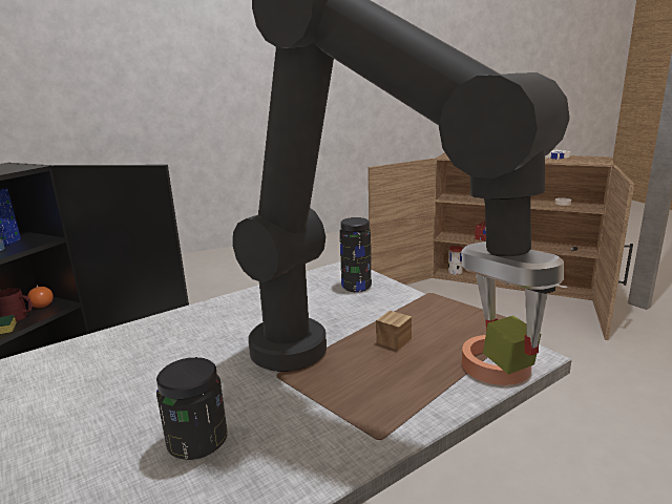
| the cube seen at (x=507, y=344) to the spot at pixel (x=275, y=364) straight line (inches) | 13.9 |
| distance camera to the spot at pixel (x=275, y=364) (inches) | 29.0 |
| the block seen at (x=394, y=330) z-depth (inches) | 30.8 |
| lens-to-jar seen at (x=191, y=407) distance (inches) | 21.8 |
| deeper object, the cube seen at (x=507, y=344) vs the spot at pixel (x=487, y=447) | spot at pixel (x=487, y=447) |
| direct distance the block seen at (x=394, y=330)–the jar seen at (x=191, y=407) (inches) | 13.6 |
